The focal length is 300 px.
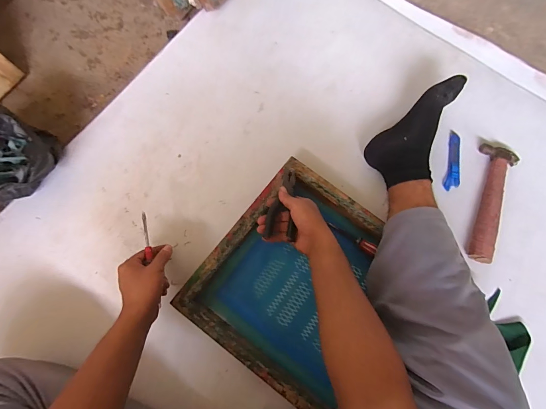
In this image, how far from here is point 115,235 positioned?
605mm

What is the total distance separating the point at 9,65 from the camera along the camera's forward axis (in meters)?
0.675

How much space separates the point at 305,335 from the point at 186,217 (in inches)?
12.96

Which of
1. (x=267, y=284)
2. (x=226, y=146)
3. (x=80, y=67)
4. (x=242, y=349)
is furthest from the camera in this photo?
(x=80, y=67)

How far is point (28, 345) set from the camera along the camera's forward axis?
21.39 inches

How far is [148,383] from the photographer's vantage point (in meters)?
0.534

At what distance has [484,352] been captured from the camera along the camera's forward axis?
14.22 inches

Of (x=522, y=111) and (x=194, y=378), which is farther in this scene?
(x=522, y=111)

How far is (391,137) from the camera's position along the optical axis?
584mm

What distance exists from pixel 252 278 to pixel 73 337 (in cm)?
33.9

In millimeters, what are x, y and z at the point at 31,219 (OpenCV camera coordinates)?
(-475, 30, 609)

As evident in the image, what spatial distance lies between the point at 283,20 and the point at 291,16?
2.1 cm

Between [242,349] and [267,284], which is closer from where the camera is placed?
[242,349]

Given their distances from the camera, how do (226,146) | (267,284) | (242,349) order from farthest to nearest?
(226,146), (267,284), (242,349)

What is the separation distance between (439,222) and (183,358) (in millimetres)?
519

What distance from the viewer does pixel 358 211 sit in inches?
22.65

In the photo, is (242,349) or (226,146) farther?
(226,146)

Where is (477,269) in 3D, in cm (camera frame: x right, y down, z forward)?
(41.0, 13.0, 58.5)

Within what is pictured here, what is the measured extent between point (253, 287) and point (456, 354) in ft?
1.114

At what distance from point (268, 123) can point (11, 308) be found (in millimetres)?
605

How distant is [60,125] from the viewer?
678mm

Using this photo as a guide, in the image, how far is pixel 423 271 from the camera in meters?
0.457

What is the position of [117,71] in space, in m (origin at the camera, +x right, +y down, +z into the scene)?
(-0.364, -0.314, 0.724)
